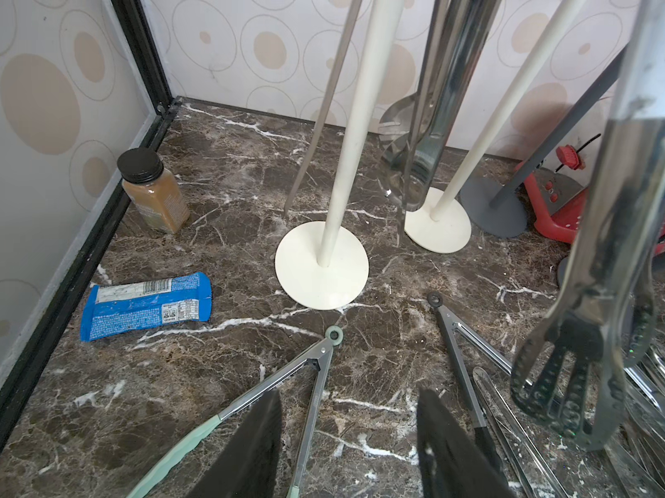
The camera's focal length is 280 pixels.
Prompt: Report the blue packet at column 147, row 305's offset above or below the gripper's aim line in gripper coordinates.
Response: The up/down offset of the blue packet at column 147, row 305 from the tool axis, in gripper coordinates, is 118 millimetres down.

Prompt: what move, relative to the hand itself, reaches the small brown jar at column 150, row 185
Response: Looks like 231 millimetres left, 2 millimetres up and 260 millimetres forward.

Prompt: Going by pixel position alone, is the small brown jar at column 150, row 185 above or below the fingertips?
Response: In the image, the small brown jar at column 150, row 185 is above the fingertips.

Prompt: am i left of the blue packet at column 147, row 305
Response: No

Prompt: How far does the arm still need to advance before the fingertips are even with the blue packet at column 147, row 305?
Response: 204 millimetres more.

